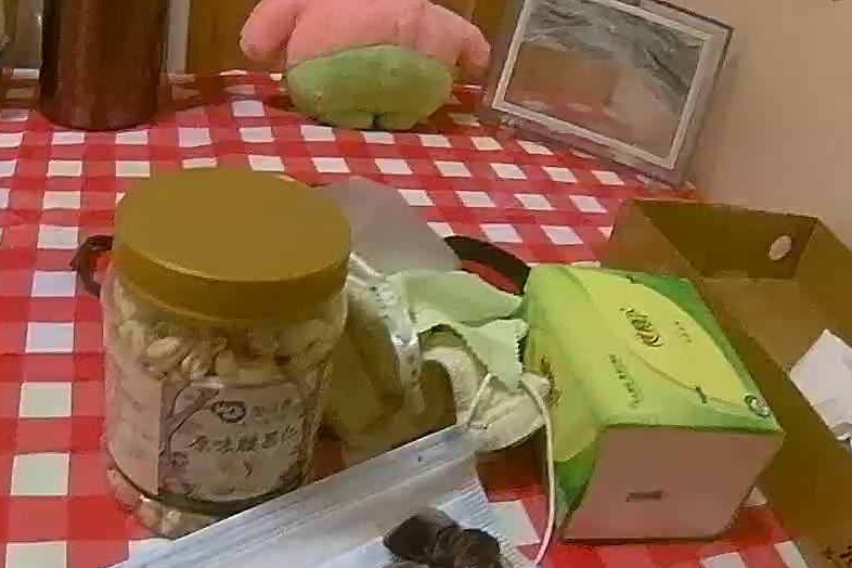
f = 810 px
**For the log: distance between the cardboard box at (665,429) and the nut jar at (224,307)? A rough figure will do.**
About 19 centimeters.

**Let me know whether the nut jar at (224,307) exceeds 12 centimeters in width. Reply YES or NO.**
NO.

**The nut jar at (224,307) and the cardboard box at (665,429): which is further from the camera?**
The cardboard box.

